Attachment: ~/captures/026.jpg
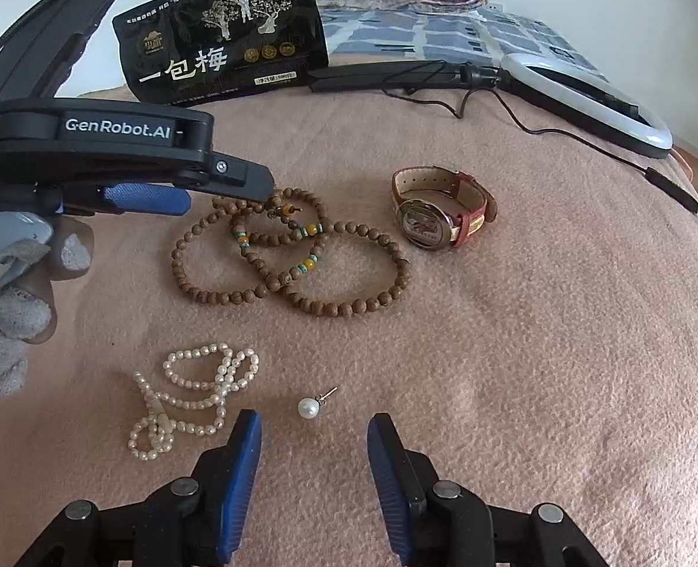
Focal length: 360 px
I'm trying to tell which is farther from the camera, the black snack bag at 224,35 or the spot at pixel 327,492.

The black snack bag at 224,35.

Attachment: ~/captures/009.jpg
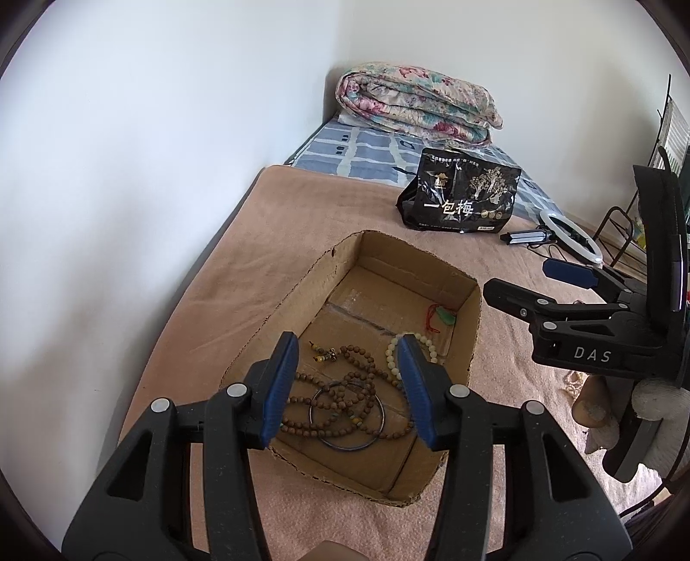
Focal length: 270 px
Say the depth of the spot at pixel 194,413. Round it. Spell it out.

Seven centimetres.

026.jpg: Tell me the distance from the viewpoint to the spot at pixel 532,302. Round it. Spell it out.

Seventeen centimetres.

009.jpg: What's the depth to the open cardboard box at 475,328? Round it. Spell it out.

Twenty-four centimetres.

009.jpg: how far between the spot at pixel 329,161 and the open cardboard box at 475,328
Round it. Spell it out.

Fifty-eight centimetres.

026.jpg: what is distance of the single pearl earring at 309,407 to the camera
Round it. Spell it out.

Fourteen centimetres.

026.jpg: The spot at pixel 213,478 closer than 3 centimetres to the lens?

No.

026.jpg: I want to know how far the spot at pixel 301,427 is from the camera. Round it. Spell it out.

Fourteen centimetres.

